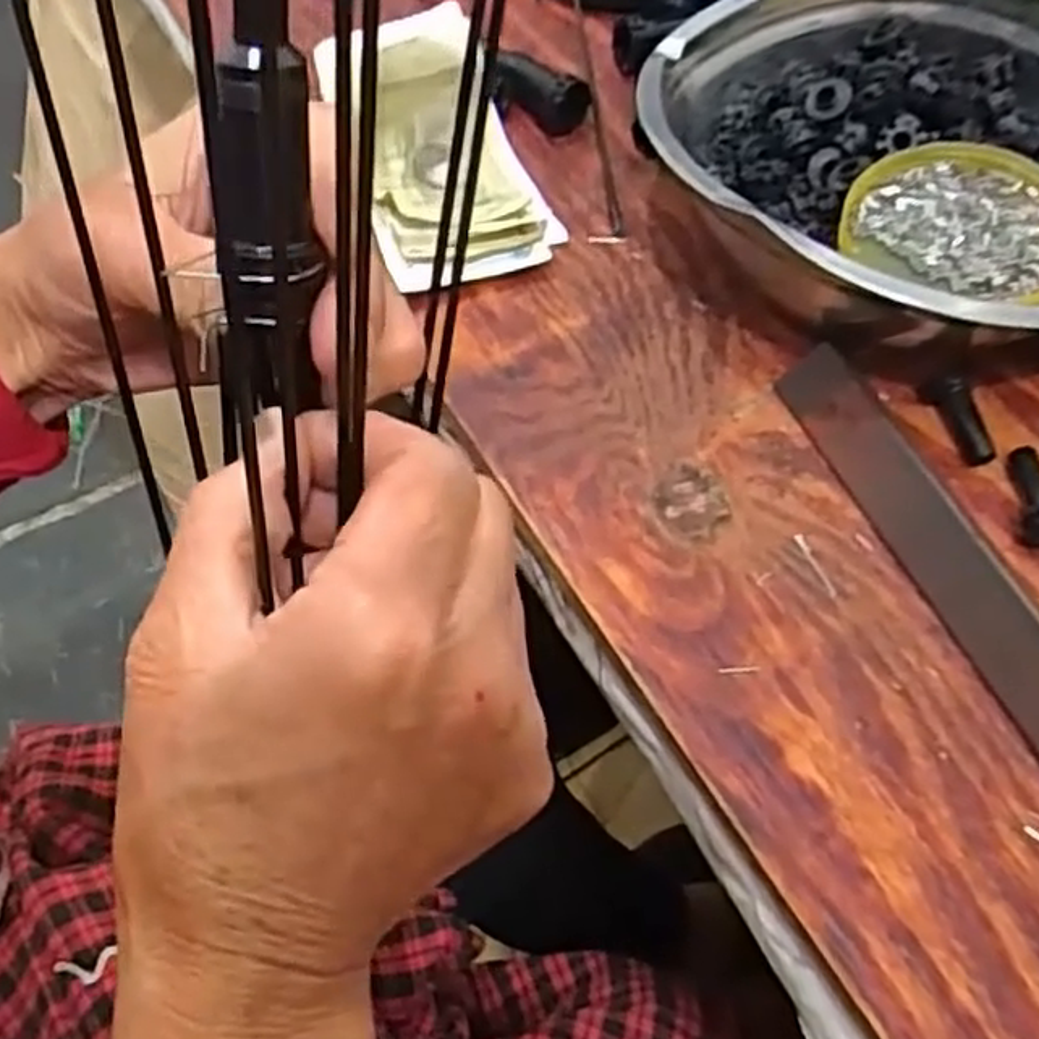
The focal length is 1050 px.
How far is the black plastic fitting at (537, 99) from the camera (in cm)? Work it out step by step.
Edges: (494, 75), (586, 117)
Physical size ≈ 4.8 cm
Size in the image = √((586 - 494)² + (117 - 75)²) = 101 px
Distance from the camera = focal length · physical size / size in the image = 1050 · 4.8 / 101 = 49.9 cm
